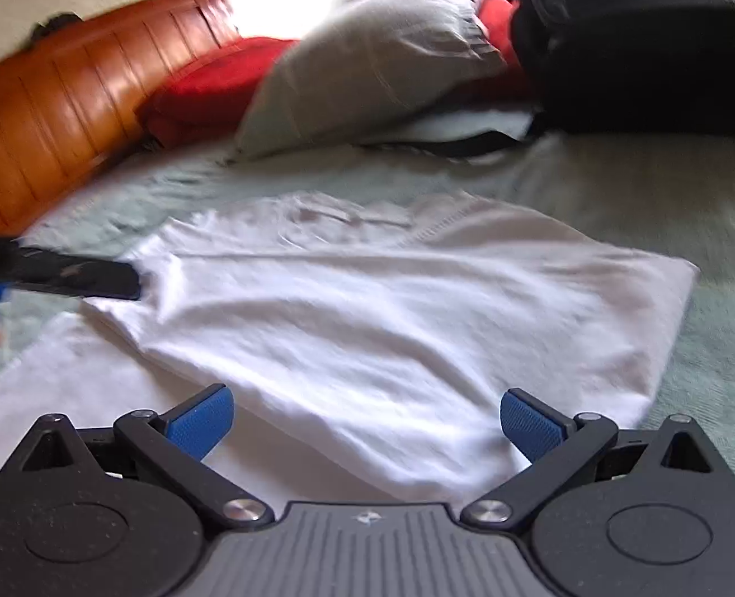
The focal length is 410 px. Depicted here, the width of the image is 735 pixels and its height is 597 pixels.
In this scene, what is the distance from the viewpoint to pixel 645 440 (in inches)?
3.01

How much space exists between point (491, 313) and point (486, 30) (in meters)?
0.490

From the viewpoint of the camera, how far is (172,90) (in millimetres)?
887

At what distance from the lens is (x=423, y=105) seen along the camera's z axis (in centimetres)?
50.3

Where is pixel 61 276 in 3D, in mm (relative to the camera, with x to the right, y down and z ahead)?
(-132, -9, 144)

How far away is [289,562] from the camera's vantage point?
0.151 feet

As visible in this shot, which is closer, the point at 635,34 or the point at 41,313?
the point at 635,34

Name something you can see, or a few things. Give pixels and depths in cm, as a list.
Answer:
- green bedspread [634,188]: 26.0 cm

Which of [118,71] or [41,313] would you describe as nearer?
[41,313]

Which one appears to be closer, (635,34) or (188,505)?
(188,505)

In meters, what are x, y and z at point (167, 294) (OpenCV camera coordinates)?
(-0.162, -0.003, 0.312)

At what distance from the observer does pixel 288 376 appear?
19.4cm

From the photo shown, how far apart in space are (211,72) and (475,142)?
2.833 feet

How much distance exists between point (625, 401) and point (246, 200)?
1.404ft

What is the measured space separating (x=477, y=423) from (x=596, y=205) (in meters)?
0.196

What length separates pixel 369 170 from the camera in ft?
1.384

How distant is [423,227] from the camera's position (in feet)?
0.946

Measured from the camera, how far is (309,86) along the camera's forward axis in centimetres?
54.3
